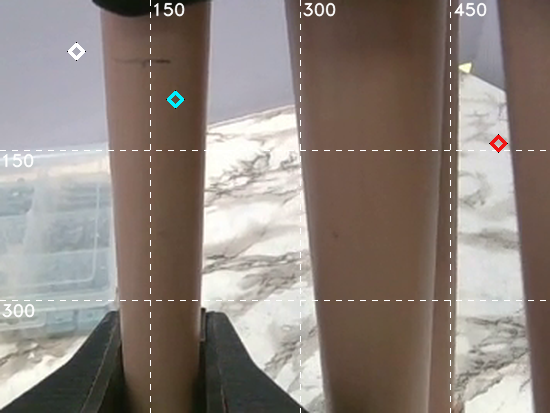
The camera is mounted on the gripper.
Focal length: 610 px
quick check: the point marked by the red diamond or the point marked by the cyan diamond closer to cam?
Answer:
the point marked by the cyan diamond
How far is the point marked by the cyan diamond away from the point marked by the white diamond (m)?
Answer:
0.534 metres
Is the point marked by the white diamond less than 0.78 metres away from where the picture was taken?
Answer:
yes
